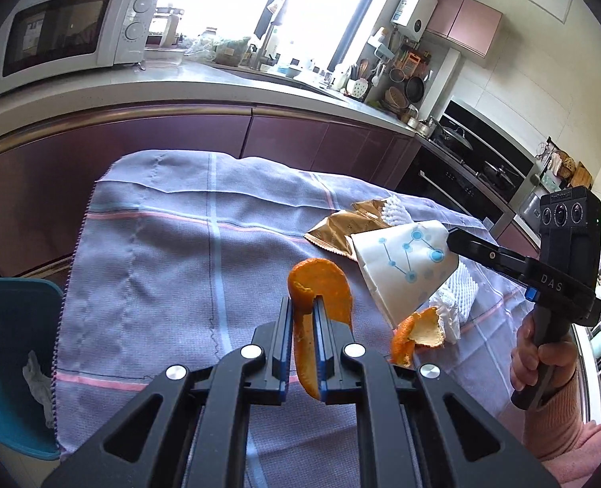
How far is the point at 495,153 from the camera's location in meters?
1.30

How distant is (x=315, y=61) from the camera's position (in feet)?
3.58

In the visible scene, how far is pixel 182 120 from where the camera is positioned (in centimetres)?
40.7

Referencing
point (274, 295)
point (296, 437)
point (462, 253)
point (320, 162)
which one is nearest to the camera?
point (296, 437)

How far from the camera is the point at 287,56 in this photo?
958mm

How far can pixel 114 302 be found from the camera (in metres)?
0.13

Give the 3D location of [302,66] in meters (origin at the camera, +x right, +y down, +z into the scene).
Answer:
(0.010, -0.956, 1.062)

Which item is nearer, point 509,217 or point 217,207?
point 217,207

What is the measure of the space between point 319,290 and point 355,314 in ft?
0.40

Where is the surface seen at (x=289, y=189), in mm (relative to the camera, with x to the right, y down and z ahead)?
(-15, -71, 307)

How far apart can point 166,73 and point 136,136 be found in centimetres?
16.7

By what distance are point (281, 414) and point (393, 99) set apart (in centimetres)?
218.4

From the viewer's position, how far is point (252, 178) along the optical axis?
285mm

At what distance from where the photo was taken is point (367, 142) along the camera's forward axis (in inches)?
40.99

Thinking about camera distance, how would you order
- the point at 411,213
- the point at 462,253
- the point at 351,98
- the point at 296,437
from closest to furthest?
the point at 296,437 < the point at 462,253 < the point at 411,213 < the point at 351,98

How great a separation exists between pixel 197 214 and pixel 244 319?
0.353 feet

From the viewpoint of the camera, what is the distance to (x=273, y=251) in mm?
224

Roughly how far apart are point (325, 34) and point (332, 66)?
27.1cm

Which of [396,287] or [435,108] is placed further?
[435,108]

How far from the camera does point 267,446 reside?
106 mm

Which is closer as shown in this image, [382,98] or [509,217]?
[509,217]

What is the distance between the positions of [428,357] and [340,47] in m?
1.87

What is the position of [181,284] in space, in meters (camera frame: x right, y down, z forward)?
(-0.088, 0.030, 0.164)
